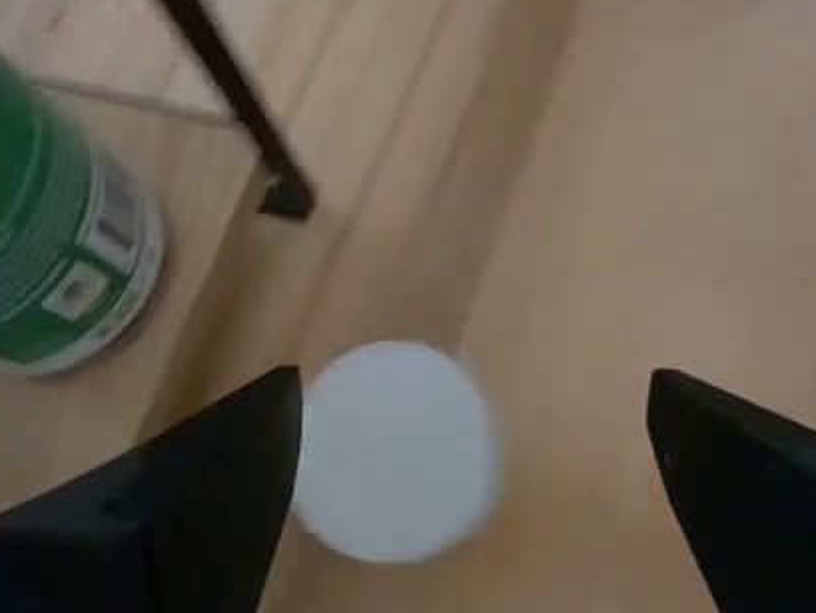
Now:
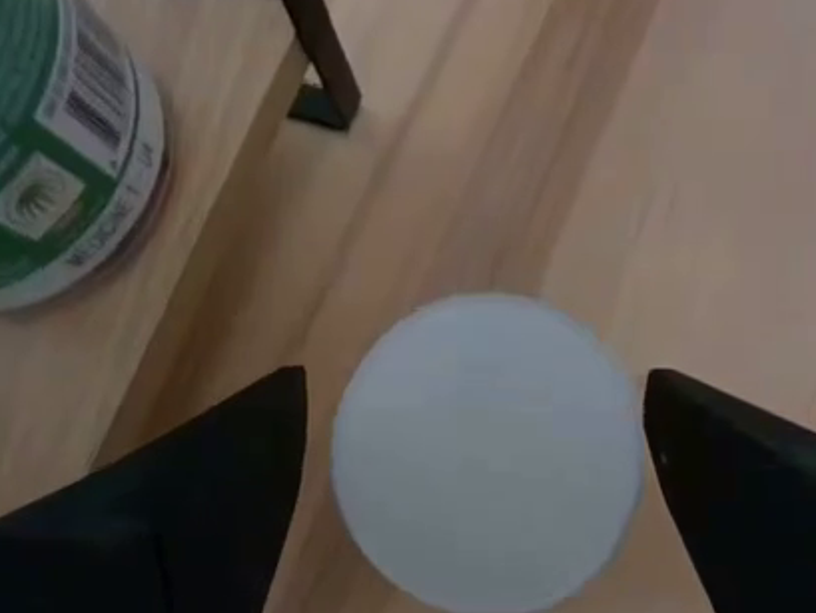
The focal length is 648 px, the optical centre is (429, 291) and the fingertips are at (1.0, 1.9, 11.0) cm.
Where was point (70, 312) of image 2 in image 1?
[94, 374]
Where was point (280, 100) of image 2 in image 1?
[250, 204]
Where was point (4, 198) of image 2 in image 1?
[56, 293]
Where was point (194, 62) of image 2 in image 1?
[182, 185]
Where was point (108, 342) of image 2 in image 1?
[123, 393]
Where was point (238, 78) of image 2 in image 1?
[217, 193]
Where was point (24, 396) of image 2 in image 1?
[60, 438]
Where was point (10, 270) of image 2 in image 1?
[54, 344]
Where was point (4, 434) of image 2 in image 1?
[46, 468]
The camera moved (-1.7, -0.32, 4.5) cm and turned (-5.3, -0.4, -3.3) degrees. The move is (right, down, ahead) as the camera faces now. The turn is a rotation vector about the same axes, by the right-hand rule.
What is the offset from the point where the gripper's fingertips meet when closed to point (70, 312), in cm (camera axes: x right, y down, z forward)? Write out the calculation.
In image 1: (94, 374)
Lens distortion: small
With the camera's turn undone = (94, 374) rotated by (5.3, 0.4, 3.3) degrees = (99, 294)
Disparity in x = 99 - 70 = 29 px
Pixels from centre = 99 - 429 = -330 px
Depth = (focal length * move right - pixels from centre * move ahead) / disparity = (648 * (-1.7) - (-330) * 4.5) / 29 = (-1101.6 - (-1485)) / 29 = 383.4 / 29 = 13.2 cm
Right of the camera = (x - centre x) * depth / focal length = (70 - 429) * 13.2 / 648 = -7.3 cm
Down from the camera = (y - centre y) * depth / focal length = (312 - 291) * 13.2 / 648 = 0.4 cm
From the fingertips = (right, down, depth) - fingertips = (-7.3, 0.4, 13.2) - (1.0, 1.9, 11.0) = (-8.3, -1.5, 2.2) cm
Between the fingers? no
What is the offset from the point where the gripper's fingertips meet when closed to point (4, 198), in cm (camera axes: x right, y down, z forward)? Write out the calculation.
In image 1: (56, 293)
Lens distortion: small
With the camera's turn undone = (56, 293) rotated by (5.3, 0.4, 3.3) degrees = (62, 212)
Disparity in x = 62 - 4 = 58 px
Pixels from centre = 62 - 429 = -367 px
Depth = (focal length * move right - pixels from centre * move ahead) / disparity = (648 * (-1.7) - (-367) * 4.5) / 58 = (-1101.6 - (-1651.5)) / 58 = 549.9 / 58 = 9.5 cm
Right of the camera = (x - centre x) * depth / focal length = (4 - 429) * 9.5 / 648 = -6.2 cm
Down from the camera = (y - centre y) * depth / focal length = (198 - 291) * 9.5 / 648 = -1.4 cm
From the fingertips = (right, down, depth) - fingertips = (-6.2, -1.4, 9.5) - (1.0, 1.9, 11.0) = (-7.2, -3.3, -1.5) cm
Between the fingers? no
